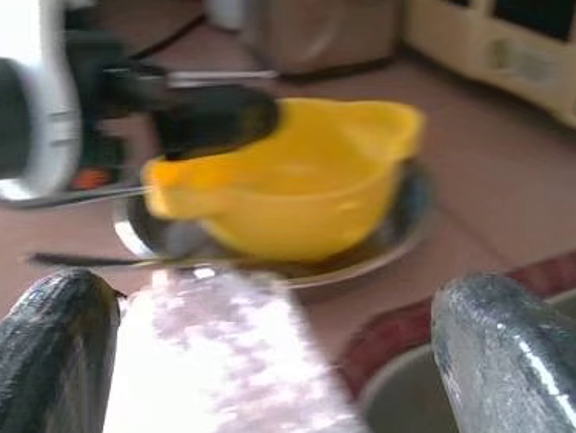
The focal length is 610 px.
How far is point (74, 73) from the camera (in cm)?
23.3
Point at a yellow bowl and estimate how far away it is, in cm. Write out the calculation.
Pixel: (256, 199)
Edge pixels: (143, 173), (396, 184)
Size in the image = √((396 - 143)² + (184 - 173)²) = 253 px
Real size ≈ 11.9 cm
Depth = focal length · real size / size in the image = 610 · 11.9 / 253 = 28.7 cm
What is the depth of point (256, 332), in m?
0.223
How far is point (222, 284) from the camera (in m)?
0.244
